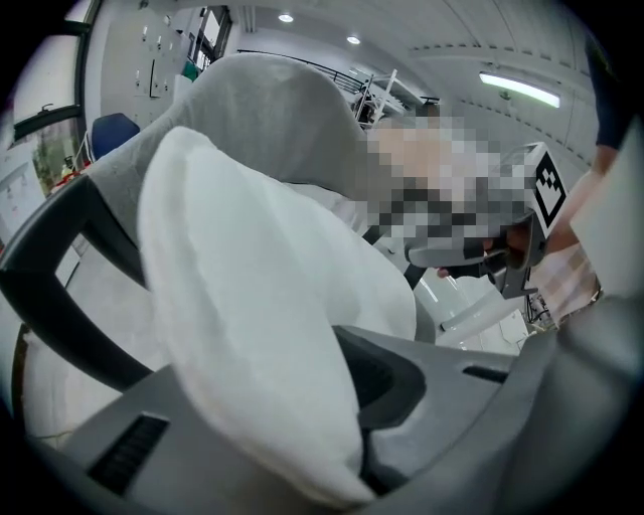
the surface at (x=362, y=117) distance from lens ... 84.2 inches.
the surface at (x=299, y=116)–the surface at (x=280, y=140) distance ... 2.5 inches.
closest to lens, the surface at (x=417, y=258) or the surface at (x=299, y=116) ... The surface at (x=417, y=258).
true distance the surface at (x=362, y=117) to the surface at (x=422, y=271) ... 125.3 inches.
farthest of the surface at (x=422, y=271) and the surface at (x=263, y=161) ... The surface at (x=422, y=271).
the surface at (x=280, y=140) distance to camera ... 10.1 inches.
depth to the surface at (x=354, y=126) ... 10.6 inches.
